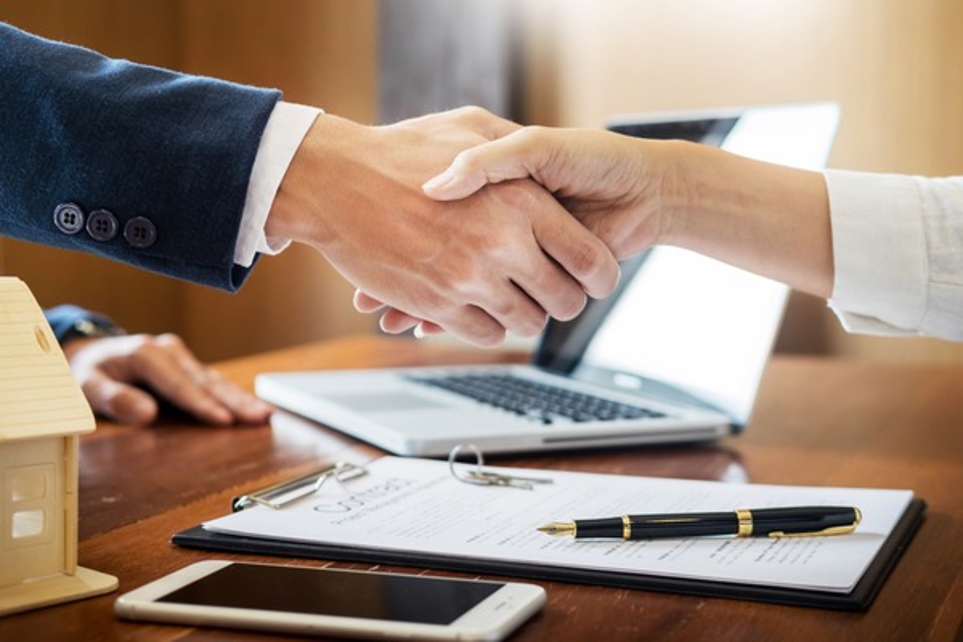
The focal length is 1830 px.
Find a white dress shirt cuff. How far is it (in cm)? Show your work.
Location: (878, 252)
Opposite edges: (869, 174), (886, 334)
Span in pixels = √((886 - 869)² + (334 - 174)²) = 161 px
Real span ≈ 7.7 cm
Distance from the camera = focal length · real span / span in pixels = 1830 · 7.7 / 161 = 87.5 cm
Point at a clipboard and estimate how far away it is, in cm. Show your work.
Location: (551, 570)
Opposite edges: (172, 538), (885, 576)
Span in pixels = √((885 - 172)² + (576 - 538)²) = 714 px
Real span ≈ 26.8 cm
Distance from the camera = focal length · real span / span in pixels = 1830 · 26.8 / 714 = 68.7 cm
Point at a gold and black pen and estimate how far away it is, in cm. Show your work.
Location: (716, 525)
Opposite edges: (540, 528), (861, 519)
Span in pixels = √((861 - 540)² + (528 - 519)²) = 321 px
Real span ≈ 12.6 cm
Distance from the camera = focal length · real span / span in pixels = 1830 · 12.6 / 321 = 71.8 cm
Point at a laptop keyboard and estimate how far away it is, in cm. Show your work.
Location: (536, 397)
Opposite edges: (408, 377), (662, 416)
Span in pixels = √((662 - 408)² + (416 - 377)²) = 257 px
Real span ≈ 14.1 cm
Distance from the camera = focal length · real span / span in pixels = 1830 · 14.1 / 257 = 100.4 cm
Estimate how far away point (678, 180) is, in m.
0.90
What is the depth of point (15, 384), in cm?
65.3
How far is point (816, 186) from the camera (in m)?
0.88
